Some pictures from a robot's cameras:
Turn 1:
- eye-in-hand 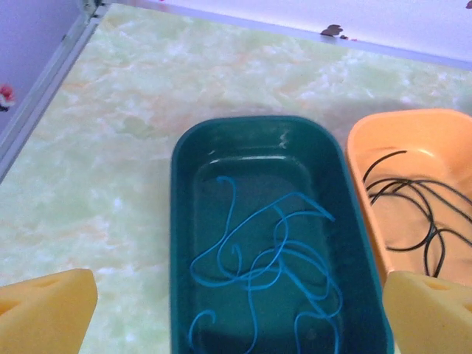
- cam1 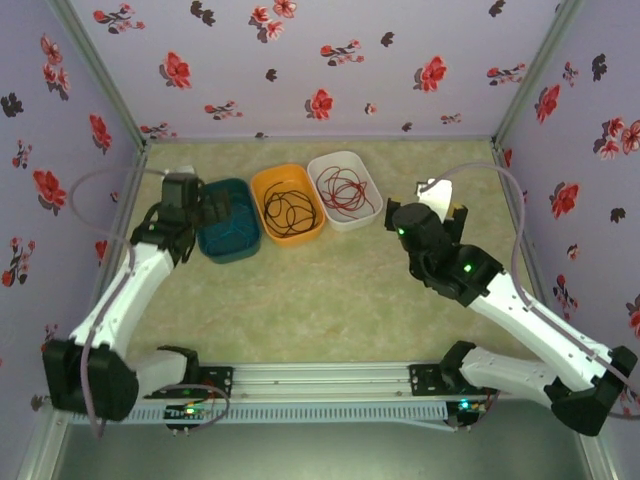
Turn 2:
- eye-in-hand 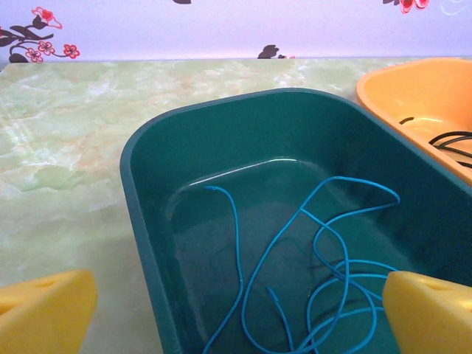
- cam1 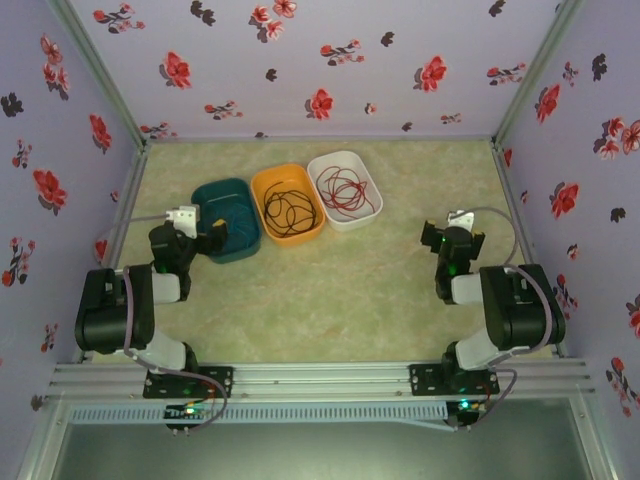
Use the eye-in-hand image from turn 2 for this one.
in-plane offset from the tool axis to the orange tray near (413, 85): 16.4 cm to the right, 1.5 cm up
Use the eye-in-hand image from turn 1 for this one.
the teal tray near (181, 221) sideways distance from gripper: 5.3 cm to the left
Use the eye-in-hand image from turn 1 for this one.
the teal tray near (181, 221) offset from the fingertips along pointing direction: 13.7 cm
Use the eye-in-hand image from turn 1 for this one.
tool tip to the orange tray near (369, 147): 30.3 cm
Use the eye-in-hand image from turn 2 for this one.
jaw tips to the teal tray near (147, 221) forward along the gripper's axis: 4.0 cm
